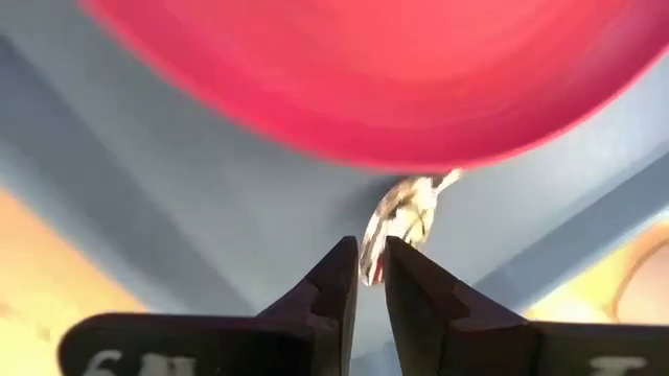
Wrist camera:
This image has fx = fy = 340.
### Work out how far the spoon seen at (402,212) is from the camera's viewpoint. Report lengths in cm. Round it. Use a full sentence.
The spoon seen at (402,212) sits 15 centimetres from the camera.

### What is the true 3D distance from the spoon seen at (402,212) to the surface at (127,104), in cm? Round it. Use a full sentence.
The 3D distance between the spoon seen at (402,212) and the surface at (127,104) comes to 11 centimetres.

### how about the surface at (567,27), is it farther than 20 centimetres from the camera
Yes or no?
no

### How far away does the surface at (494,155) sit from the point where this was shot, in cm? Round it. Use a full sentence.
Relative to the camera, the surface at (494,155) sits at a depth of 12 centimetres.

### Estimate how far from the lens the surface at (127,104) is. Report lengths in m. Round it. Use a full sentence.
The surface at (127,104) lies at roughly 0.11 metres from the camera.

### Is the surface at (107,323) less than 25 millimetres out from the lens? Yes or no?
no

